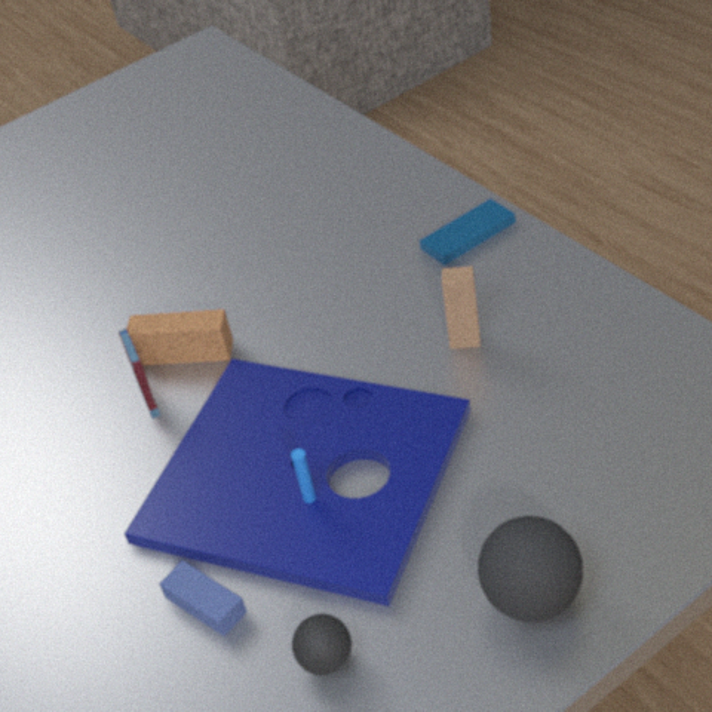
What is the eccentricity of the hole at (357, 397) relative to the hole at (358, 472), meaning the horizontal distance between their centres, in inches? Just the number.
3
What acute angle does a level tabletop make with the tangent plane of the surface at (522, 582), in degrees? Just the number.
51
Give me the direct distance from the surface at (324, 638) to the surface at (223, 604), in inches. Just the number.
4
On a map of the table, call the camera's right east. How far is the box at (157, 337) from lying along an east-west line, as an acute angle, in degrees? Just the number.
4
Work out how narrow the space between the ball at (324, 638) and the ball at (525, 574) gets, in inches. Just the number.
4
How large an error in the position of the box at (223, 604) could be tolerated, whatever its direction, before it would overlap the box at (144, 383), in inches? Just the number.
7
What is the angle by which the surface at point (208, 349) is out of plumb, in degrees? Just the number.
0
